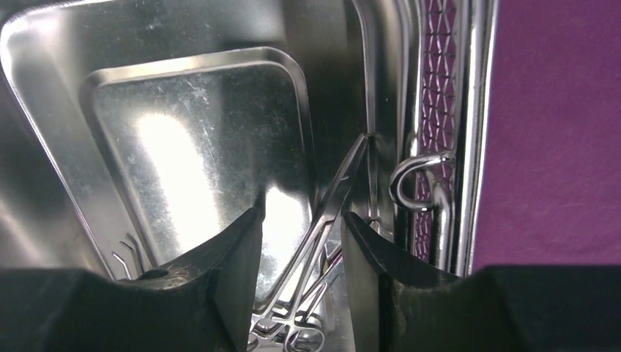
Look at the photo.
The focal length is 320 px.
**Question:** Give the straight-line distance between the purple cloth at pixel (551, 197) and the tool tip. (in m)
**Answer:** 0.128m

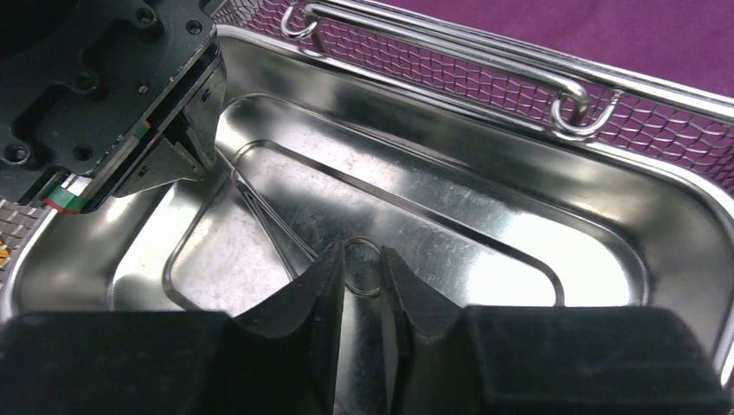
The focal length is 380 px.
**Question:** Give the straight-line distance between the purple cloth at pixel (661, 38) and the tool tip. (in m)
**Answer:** 0.182m

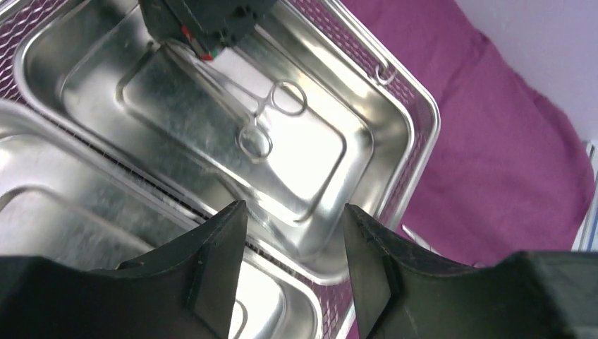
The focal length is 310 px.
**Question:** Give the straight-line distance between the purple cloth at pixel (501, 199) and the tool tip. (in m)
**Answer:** 0.343m

